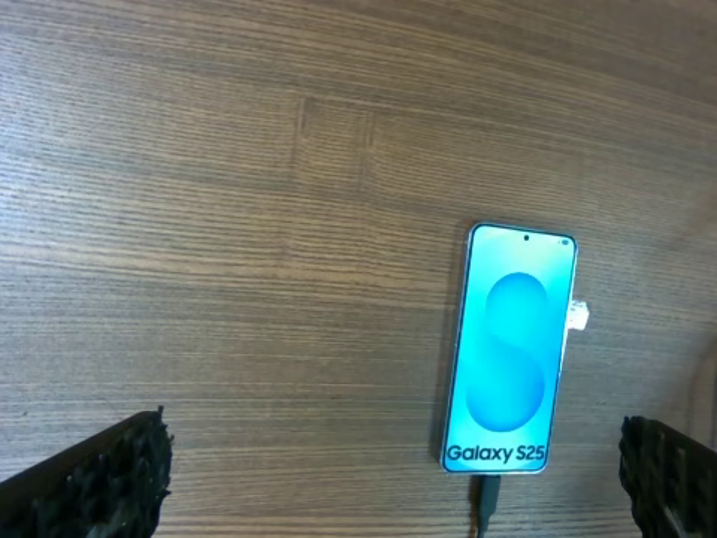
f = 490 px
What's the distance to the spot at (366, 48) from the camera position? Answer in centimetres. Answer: Roughly 25.8 centimetres from the viewpoint.
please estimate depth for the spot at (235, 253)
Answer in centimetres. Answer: 25.2 centimetres, roughly.
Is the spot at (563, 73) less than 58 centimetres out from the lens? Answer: Yes.
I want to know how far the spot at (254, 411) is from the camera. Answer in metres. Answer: The depth is 0.259 metres.
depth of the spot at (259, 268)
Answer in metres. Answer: Looks like 0.255 metres.
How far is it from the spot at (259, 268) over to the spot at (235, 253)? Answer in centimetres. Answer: Best guess: 1.4 centimetres.
